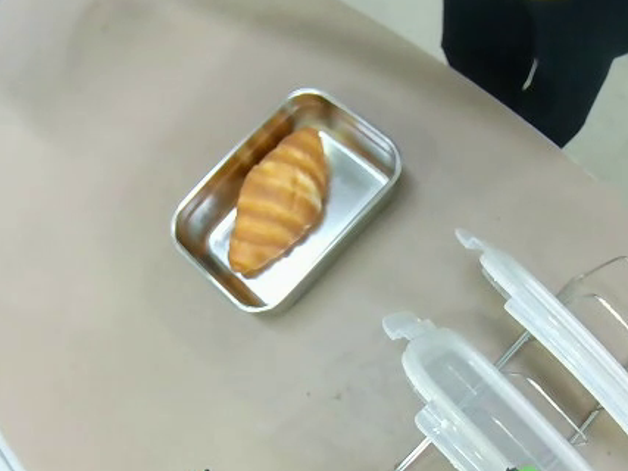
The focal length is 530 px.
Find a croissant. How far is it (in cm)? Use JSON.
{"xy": [283, 197], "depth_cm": 44.0}
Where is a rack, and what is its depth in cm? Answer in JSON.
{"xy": [583, 289], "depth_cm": 42.5}
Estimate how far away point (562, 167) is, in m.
0.45
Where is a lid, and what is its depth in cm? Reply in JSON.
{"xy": [534, 305], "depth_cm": 28.2}
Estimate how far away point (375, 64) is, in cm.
49.5
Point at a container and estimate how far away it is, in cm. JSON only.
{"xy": [364, 158], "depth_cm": 47.2}
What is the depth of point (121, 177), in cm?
52.3
